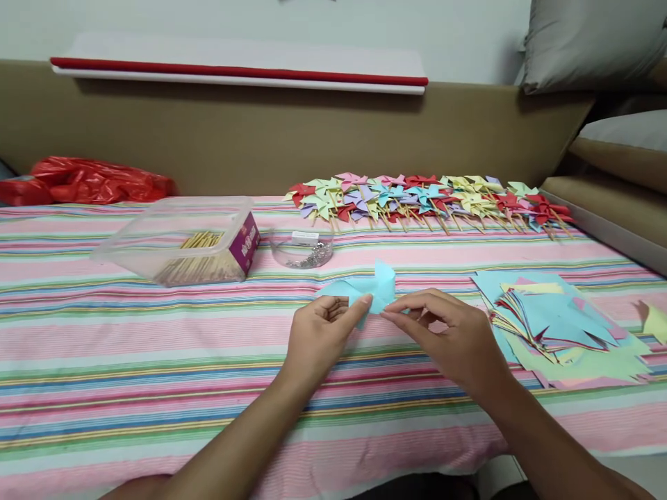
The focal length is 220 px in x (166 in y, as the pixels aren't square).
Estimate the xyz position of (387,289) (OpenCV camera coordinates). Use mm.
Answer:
(65, 62, 260)

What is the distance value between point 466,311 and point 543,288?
293 millimetres

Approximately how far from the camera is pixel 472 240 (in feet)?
1.541

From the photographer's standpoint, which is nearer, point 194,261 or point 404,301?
point 404,301

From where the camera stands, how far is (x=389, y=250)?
44.9 centimetres

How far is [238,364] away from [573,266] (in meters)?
0.625

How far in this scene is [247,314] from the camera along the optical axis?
350 millimetres

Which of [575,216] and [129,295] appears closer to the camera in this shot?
[129,295]

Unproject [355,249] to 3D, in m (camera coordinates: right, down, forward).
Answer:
(0.049, 0.000, 0.462)

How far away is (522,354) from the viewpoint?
25.5 centimetres

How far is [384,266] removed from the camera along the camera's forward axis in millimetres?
272

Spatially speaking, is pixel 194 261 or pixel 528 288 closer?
pixel 528 288

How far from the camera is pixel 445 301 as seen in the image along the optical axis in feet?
0.622

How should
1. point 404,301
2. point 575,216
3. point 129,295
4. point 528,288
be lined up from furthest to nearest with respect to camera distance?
point 575,216, point 129,295, point 528,288, point 404,301

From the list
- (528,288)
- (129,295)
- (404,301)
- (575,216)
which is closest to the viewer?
(404,301)

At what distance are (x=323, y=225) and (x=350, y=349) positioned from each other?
37.4 centimetres

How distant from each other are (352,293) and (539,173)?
843 mm

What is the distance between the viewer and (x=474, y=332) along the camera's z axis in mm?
165

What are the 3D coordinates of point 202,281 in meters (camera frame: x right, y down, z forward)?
(-0.218, 0.071, 0.415)

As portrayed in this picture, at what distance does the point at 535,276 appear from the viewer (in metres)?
0.366

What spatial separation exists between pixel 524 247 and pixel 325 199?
0.492m

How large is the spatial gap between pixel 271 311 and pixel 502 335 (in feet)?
1.109

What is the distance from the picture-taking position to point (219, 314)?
1.165 ft
